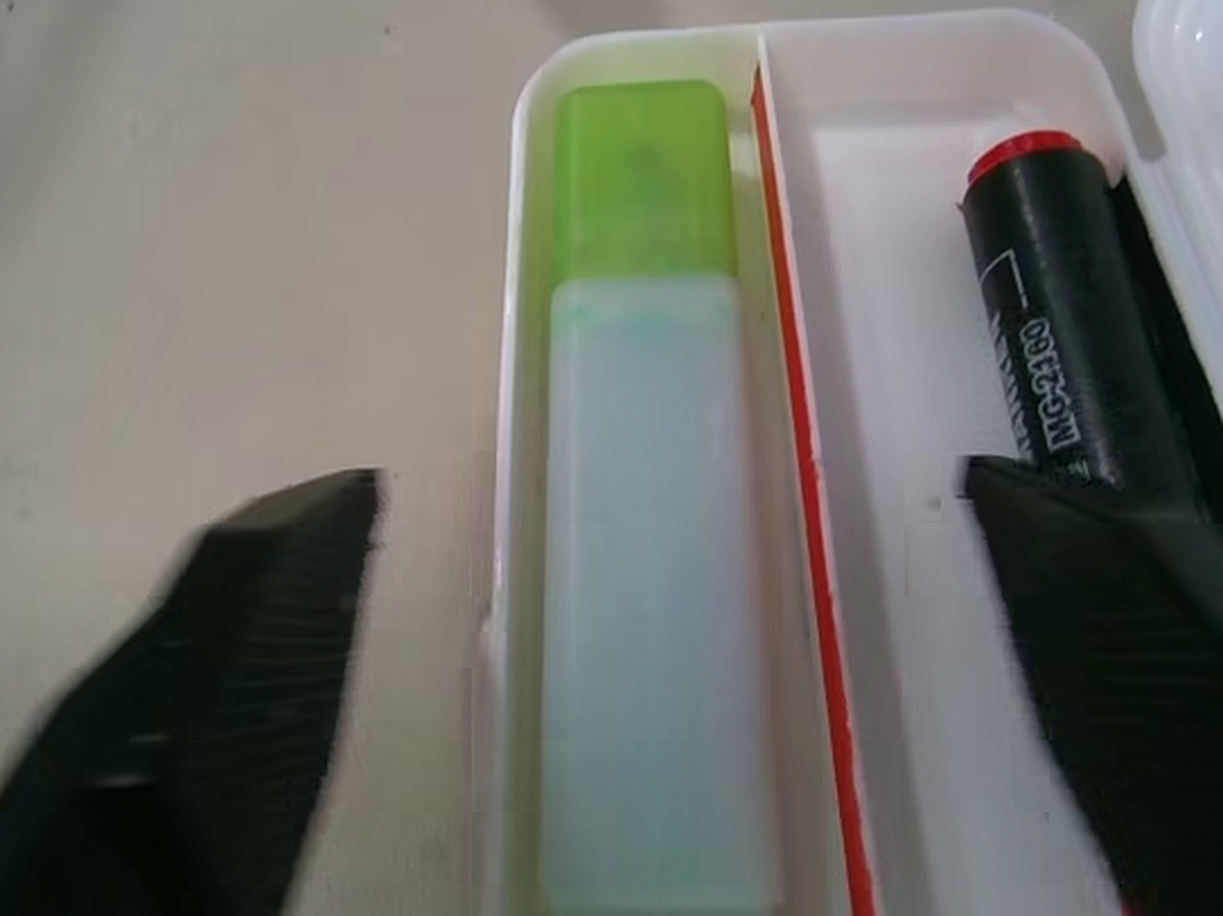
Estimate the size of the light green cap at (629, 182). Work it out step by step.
Real span ≈ 2.6 cm
Edges: (557, 186), (729, 177)
Span in the image = √((729 − 557)² + (186 − 177)²) = 172 px
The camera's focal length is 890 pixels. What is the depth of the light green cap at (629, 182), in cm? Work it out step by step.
Depth = focal length × real span ÷ span in the image = 890 × 2.6 ÷ 172 = 13.5 cm
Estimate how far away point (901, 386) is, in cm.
13.9
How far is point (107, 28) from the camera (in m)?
0.188
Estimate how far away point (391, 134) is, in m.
0.169
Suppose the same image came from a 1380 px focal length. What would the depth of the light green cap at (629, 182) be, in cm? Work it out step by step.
Depth = focal length × real span ÷ span in the image = 1380 × 2.6 ÷ 172 = 20.9 cm
